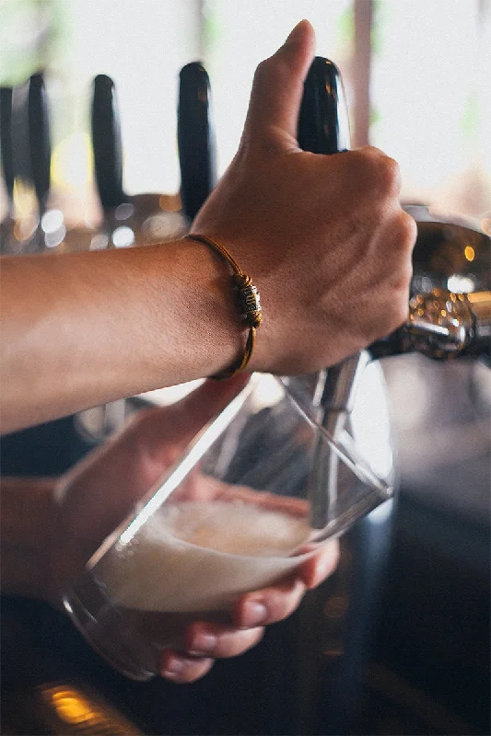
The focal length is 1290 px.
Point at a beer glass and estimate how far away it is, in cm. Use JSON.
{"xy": [224, 525], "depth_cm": 56.6}
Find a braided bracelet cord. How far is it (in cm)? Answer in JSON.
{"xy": [242, 299], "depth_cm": 53.4}
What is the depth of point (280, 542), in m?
0.559
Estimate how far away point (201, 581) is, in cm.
55.5
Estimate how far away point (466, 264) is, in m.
0.595
